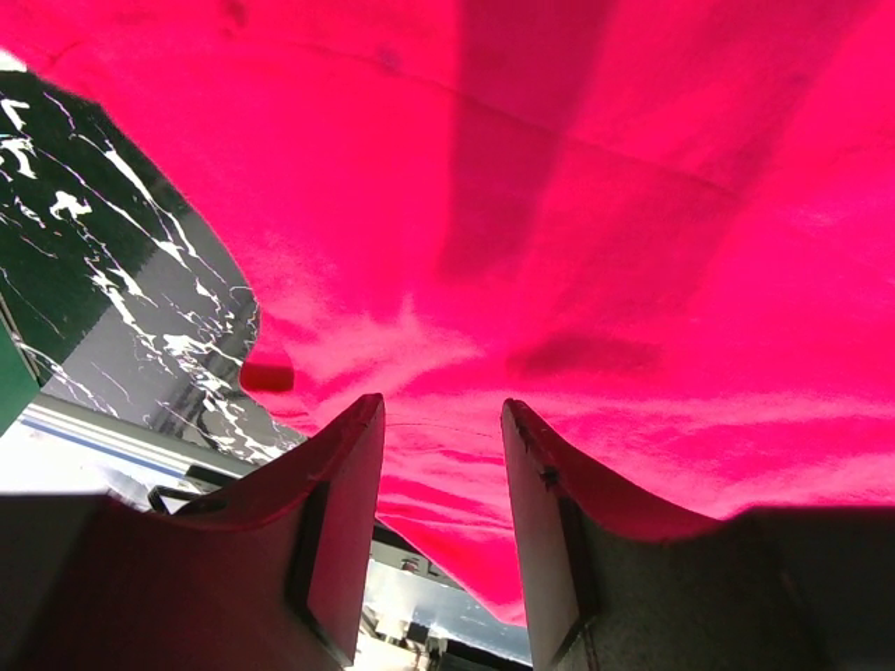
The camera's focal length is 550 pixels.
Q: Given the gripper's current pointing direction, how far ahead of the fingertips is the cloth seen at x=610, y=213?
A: 1.2cm.
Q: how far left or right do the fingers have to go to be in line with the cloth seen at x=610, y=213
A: 3.5cm right.
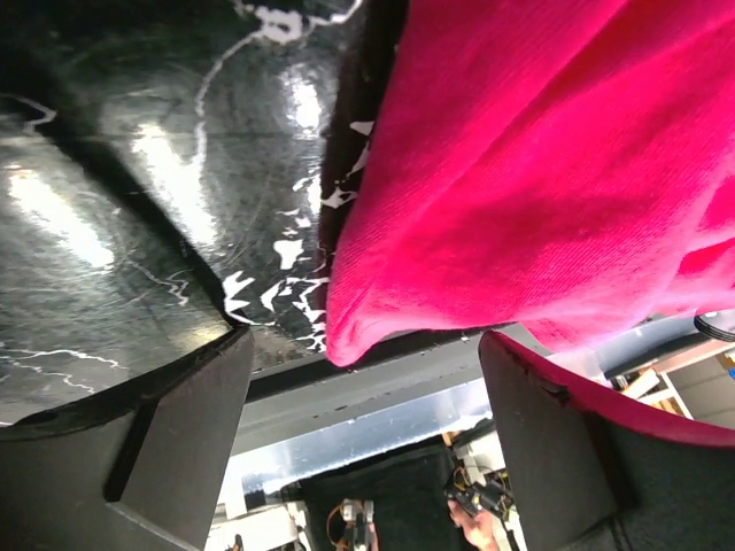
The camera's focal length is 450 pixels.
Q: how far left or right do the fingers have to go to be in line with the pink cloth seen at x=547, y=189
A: 4.2cm right.
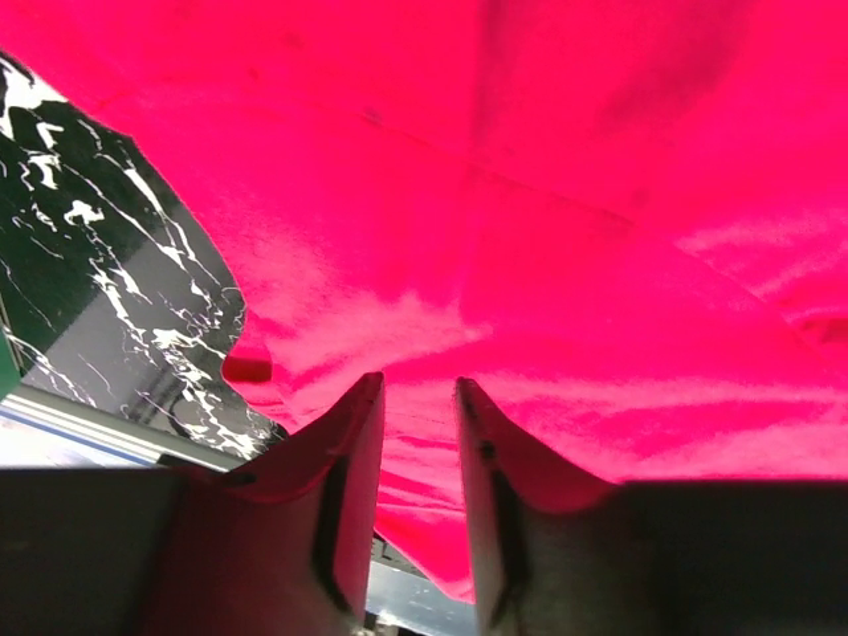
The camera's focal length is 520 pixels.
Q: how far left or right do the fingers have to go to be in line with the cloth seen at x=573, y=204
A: 3.6cm right.
